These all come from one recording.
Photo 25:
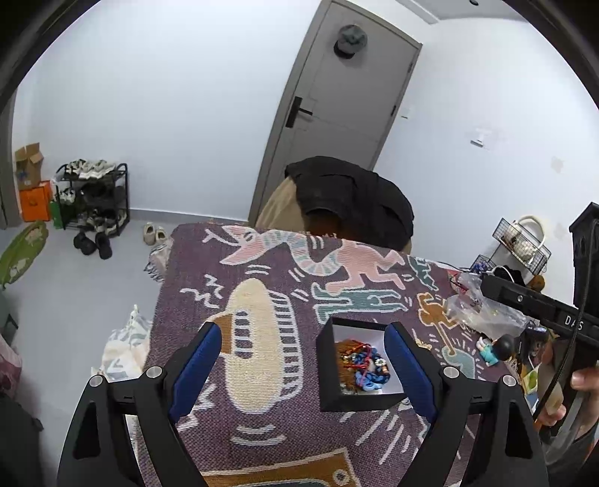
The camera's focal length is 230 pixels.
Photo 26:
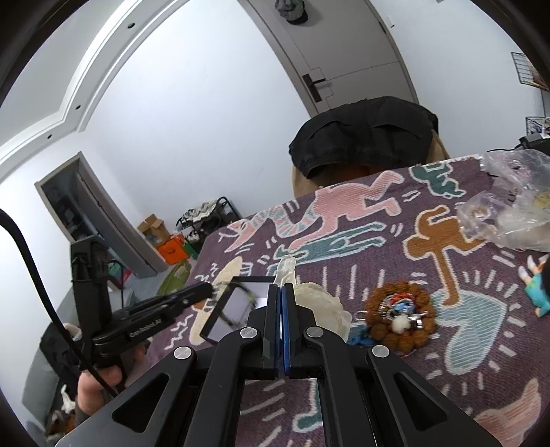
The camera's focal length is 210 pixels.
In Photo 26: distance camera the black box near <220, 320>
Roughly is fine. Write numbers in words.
twenty-nine centimetres
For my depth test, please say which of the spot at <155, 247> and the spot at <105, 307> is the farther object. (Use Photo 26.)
the spot at <155, 247>
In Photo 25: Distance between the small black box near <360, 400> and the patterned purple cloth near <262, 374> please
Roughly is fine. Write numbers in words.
twelve centimetres
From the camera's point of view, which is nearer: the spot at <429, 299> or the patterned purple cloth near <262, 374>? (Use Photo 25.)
the patterned purple cloth near <262, 374>
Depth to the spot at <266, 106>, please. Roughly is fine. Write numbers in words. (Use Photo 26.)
one hundred forty centimetres
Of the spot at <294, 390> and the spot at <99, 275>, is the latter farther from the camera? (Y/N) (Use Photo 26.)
N
